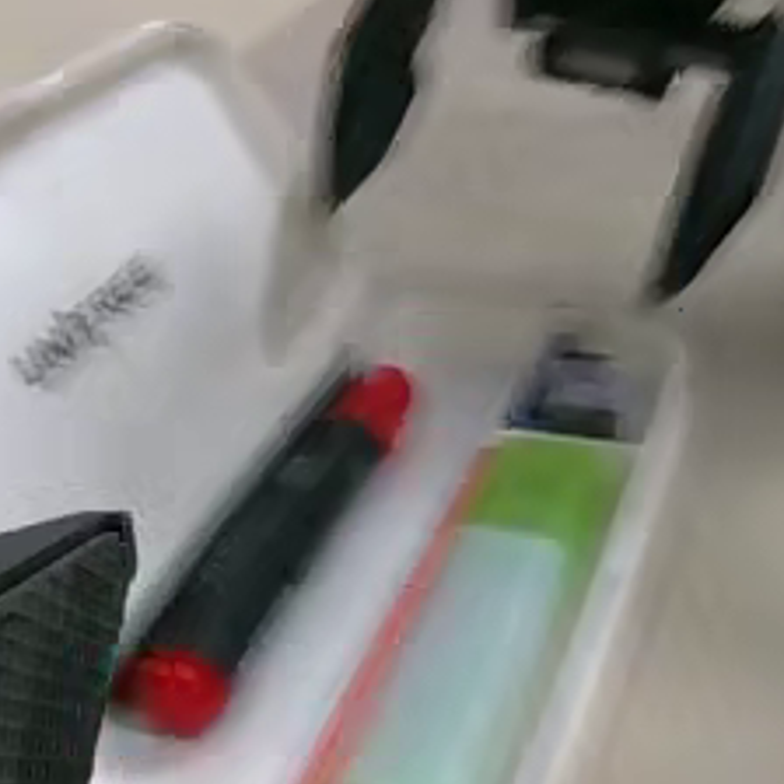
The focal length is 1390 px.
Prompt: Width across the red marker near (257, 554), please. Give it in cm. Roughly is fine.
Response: I'd say 2 cm.

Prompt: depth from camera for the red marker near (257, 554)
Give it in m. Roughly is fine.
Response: Looks like 0.27 m.

